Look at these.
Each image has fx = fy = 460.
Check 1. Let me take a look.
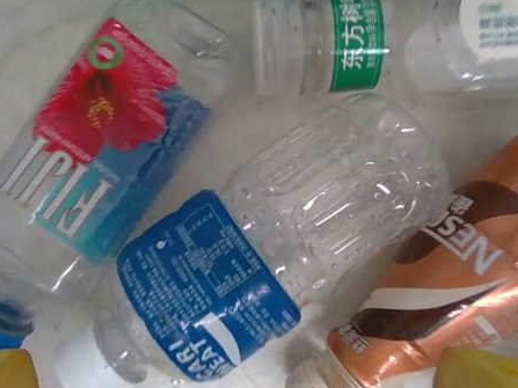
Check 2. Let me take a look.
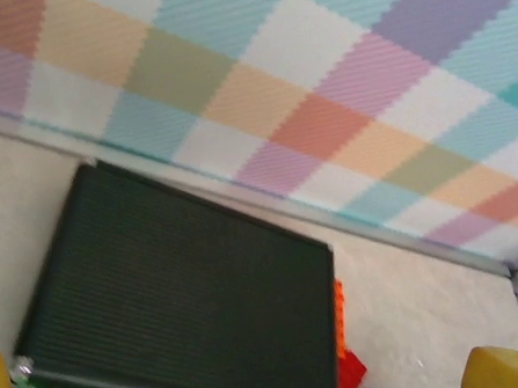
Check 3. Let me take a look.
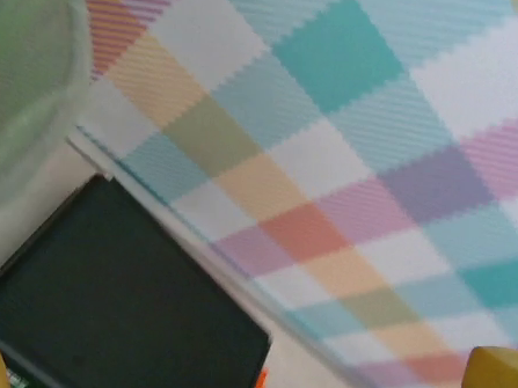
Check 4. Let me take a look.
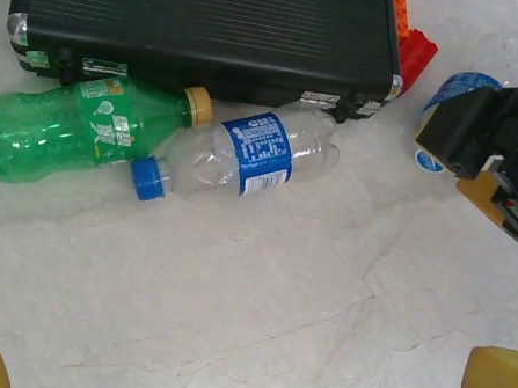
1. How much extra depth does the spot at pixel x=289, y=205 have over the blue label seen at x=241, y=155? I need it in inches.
About 2.5 in.
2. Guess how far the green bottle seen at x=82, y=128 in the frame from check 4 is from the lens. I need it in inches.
Approximately 11.5 in.
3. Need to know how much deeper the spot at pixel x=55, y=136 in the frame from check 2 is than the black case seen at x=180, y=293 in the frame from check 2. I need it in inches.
Estimated 3.6 in.
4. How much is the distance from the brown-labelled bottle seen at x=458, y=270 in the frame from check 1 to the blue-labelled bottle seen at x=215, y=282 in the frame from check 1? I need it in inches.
Roughly 3.6 in.
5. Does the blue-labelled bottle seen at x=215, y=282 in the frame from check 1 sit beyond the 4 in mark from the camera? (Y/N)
Y
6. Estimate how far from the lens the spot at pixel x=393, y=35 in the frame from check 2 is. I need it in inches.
16.7 in or so.
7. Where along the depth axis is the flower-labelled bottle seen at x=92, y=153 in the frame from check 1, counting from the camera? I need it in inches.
6.2 in from the camera.
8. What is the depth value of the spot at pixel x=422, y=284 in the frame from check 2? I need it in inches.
Roughly 27.1 in from the viewpoint.
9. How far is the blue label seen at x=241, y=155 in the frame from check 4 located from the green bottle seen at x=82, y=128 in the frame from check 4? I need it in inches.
Looks like 4.3 in.
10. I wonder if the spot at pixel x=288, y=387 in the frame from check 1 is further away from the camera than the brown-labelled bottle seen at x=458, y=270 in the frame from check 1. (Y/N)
Y
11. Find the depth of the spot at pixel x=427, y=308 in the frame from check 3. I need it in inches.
The depth is 24.7 in.
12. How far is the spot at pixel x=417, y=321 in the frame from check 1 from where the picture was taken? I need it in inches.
Looks like 6.9 in.
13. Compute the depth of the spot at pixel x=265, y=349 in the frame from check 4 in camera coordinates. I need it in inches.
Its depth is about 13.7 in.
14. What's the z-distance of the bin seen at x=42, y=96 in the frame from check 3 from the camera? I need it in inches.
It's 8.2 in away.
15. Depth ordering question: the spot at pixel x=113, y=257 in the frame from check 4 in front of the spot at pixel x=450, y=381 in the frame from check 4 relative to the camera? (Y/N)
Y
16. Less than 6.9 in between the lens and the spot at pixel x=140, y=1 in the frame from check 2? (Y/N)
N
